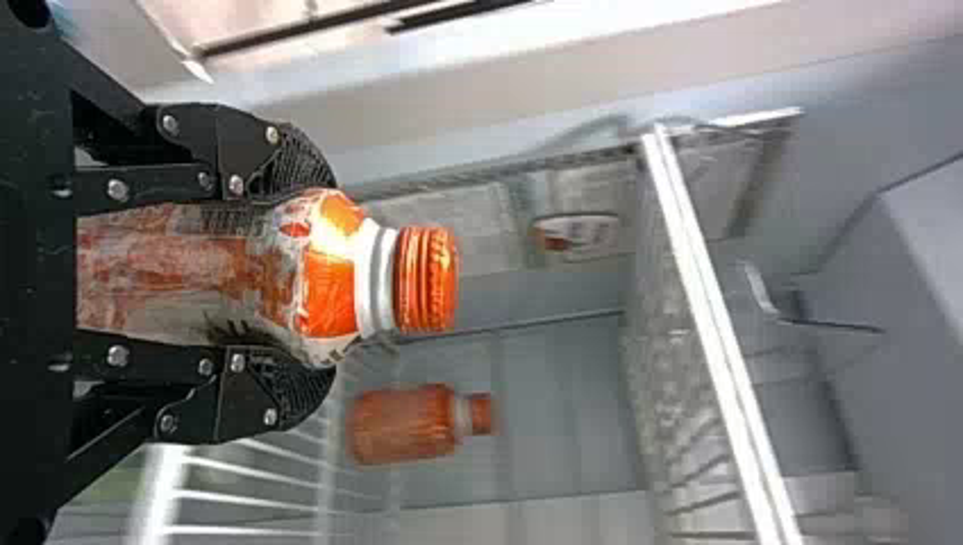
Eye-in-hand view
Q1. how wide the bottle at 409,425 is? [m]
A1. I'd estimate 0.06 m.

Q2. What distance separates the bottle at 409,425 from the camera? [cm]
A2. I'd say 43 cm.

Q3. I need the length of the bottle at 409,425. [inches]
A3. I make the bottle at 409,425 about 5 in.

